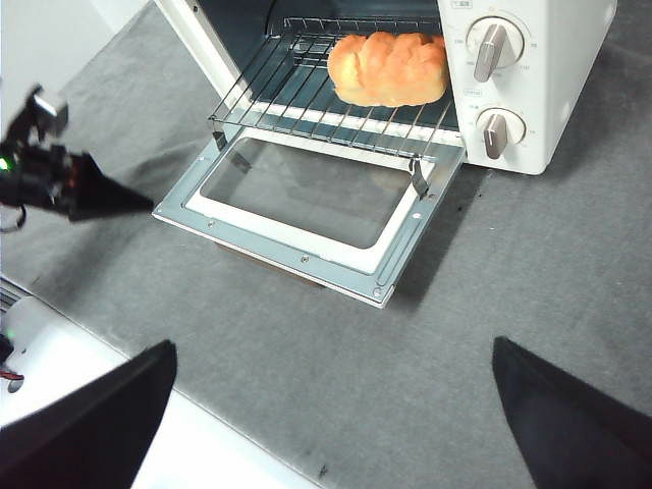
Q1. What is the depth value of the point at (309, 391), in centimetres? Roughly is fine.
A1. I'd say 37 centimetres.

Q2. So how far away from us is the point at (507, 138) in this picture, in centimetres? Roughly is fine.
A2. I'd estimate 35 centimetres.

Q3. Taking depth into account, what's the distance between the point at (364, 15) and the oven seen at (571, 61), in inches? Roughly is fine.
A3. Estimated: 10 inches.

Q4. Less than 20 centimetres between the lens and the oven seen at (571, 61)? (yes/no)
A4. no

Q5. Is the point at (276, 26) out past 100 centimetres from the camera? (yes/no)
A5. no

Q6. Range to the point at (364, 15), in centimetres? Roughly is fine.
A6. 51 centimetres or so.

